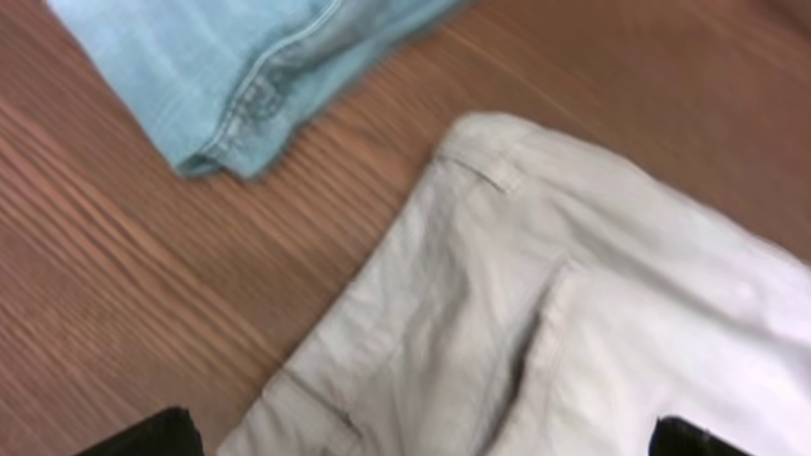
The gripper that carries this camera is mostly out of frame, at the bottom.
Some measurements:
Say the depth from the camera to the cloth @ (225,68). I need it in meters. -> Looks like 0.223 meters.
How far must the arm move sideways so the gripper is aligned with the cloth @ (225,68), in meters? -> Probably 0.094 meters to the left.
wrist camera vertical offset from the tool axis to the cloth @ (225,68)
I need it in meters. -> 0.057 meters up relative to the gripper axis.
